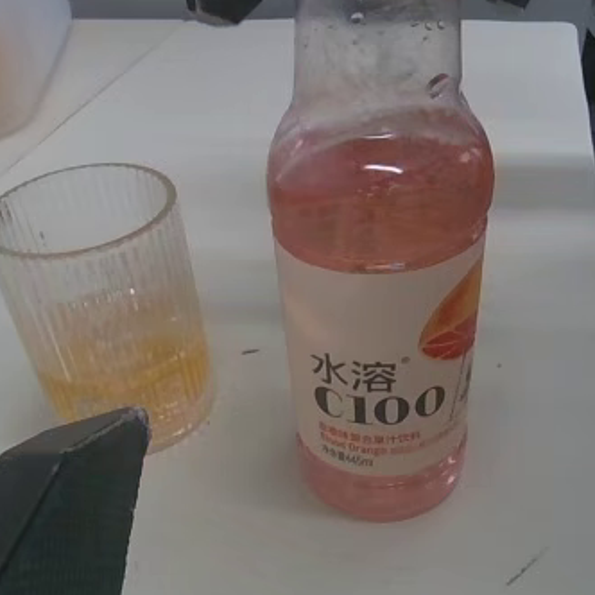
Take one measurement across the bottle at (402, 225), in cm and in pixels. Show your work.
Physical span: about 5.7 cm
Endpoints: (273, 225), (484, 225)
Apparent span = 484 - 273 = 211 px
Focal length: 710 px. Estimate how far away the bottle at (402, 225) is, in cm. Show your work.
Depth = focal length * physical span / apparent span = 710 * 5.7 / 211 = 19.2 cm
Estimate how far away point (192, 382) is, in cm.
27.7
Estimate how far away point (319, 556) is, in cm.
24.1
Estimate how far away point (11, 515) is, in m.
0.067
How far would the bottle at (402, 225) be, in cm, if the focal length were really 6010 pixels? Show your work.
Depth = focal length * physical span / apparent span = 6010 * 5.7 / 211 = 162.4 cm
